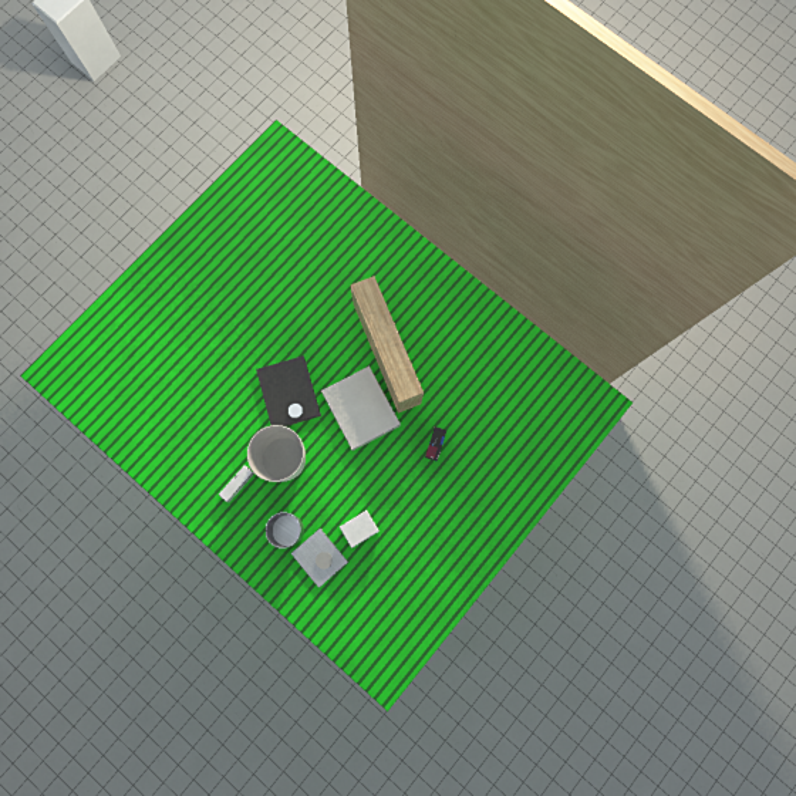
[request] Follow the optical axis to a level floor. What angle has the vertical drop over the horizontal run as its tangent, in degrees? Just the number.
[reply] 78
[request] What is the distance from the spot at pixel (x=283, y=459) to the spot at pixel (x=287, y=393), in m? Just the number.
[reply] 0.116
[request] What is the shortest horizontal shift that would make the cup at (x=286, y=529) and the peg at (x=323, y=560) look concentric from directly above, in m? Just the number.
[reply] 0.080
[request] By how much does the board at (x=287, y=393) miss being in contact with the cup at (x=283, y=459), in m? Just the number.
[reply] 0.016
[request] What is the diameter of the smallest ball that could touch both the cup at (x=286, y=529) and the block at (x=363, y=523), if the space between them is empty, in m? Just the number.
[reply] 0.062
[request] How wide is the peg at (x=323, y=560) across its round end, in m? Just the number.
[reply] 0.027
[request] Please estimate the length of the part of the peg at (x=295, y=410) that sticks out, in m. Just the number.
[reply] 0.009
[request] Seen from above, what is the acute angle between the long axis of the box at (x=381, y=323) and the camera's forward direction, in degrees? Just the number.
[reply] 25
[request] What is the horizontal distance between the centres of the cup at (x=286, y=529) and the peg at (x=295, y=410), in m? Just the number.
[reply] 0.201
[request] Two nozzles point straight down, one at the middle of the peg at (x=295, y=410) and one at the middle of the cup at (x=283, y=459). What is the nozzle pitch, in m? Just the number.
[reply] 0.083
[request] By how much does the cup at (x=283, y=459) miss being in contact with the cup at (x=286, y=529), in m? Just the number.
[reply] 0.049
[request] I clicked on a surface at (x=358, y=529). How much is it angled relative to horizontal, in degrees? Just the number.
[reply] 0
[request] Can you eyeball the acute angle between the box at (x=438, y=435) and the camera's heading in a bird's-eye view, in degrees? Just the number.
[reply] 15
